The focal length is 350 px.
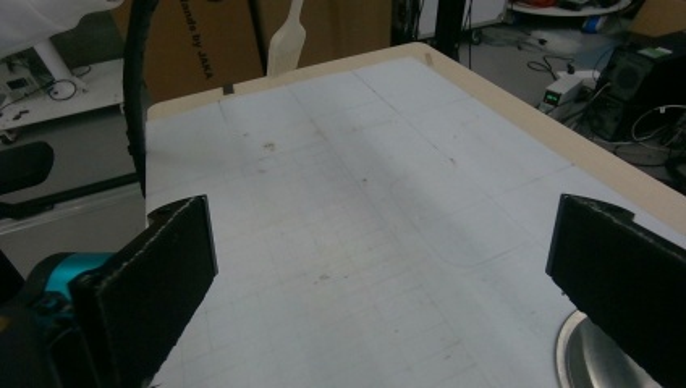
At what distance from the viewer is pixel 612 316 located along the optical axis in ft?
0.23

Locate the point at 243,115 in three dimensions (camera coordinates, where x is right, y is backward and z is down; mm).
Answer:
(-163, -573, -127)

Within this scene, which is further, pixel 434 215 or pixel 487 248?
pixel 434 215

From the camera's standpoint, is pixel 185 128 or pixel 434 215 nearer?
pixel 434 215

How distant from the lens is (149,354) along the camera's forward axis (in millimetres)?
65

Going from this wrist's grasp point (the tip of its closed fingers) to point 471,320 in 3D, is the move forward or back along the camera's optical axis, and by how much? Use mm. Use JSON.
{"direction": "forward", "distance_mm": 186}

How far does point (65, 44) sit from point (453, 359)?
2.88m

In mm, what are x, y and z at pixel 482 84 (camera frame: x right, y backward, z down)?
(252, -634, -196)

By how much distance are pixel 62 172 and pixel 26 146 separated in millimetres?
1285

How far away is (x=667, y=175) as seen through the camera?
132.0 centimetres

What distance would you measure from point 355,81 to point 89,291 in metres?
0.62

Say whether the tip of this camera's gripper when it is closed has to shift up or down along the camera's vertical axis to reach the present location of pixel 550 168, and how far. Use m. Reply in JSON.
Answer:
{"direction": "up", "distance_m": 0.036}

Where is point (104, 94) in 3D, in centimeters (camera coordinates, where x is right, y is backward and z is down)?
(-128.9, -188.1, -53.2)

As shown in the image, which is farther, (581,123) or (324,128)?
(581,123)

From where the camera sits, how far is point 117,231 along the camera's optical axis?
125.3cm

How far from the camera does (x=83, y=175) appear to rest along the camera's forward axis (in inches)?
58.68

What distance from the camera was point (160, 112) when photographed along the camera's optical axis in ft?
2.06

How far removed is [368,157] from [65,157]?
1738mm

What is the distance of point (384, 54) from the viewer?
0.76 m

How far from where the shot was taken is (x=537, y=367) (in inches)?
10.54

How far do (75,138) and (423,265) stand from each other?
1999mm

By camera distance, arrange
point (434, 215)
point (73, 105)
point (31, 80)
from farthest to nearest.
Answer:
point (31, 80), point (73, 105), point (434, 215)

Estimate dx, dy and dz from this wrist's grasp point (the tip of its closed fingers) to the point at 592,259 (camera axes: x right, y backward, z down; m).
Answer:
(0.045, 0.038, 0.008)

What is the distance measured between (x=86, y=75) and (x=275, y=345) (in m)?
2.47

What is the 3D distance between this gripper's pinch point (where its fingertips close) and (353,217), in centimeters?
28.3

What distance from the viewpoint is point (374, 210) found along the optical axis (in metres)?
0.40

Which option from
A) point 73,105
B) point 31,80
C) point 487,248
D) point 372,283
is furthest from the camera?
point 31,80
